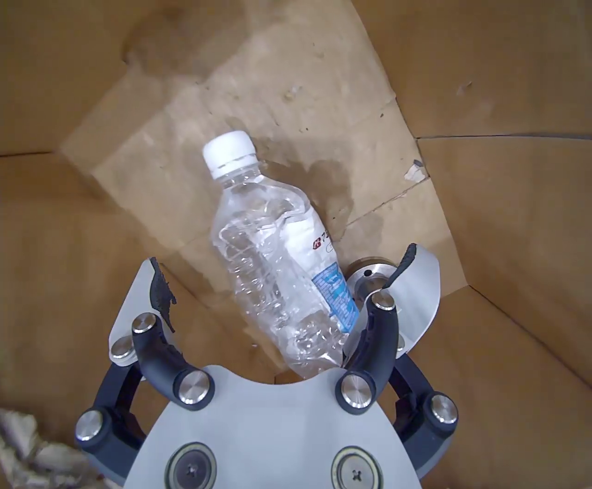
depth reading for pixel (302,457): 6 cm
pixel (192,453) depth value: 6 cm
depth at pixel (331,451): 6 cm
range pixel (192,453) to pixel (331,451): 4 cm
